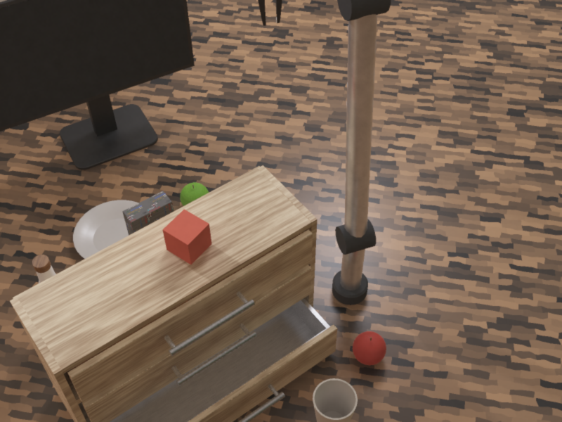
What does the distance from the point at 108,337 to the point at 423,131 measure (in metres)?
1.07

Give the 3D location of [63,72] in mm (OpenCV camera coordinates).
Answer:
(-501, -319, 1699)

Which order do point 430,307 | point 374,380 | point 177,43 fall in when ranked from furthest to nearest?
point 177,43 > point 430,307 > point 374,380

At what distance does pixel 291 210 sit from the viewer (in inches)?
51.79

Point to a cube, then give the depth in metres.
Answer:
(187, 236), 1.209 metres

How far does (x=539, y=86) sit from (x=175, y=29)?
39.31 inches

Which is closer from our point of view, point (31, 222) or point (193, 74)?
point (31, 222)

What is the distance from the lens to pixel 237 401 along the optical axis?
52.80 inches

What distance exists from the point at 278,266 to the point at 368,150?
257mm

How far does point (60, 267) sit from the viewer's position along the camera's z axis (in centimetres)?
163.5

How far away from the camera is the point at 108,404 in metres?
1.24

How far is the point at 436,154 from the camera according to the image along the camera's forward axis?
6.084ft

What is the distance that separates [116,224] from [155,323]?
0.58 metres

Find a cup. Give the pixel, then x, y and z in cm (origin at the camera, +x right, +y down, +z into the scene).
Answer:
[334, 401], at (10.1, 35.6, 138.3)

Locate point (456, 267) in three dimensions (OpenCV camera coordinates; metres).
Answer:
(0.388, 0.125, 1.627)

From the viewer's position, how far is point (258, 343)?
148.9cm

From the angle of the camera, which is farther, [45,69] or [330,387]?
[45,69]

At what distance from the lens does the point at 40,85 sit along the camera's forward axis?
1693 mm

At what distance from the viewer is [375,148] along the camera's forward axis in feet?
6.14
